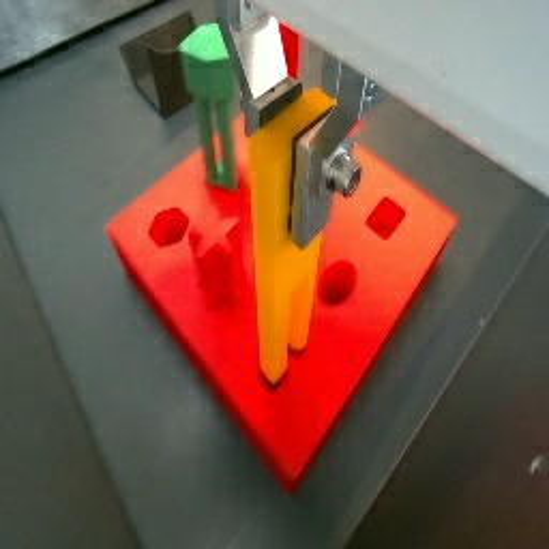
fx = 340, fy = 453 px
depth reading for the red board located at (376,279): 277 millimetres
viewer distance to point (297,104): 127 millimetres
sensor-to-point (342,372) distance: 243 millimetres
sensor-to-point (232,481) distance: 257 millimetres
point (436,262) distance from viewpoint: 342 millimetres
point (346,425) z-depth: 274 millimetres
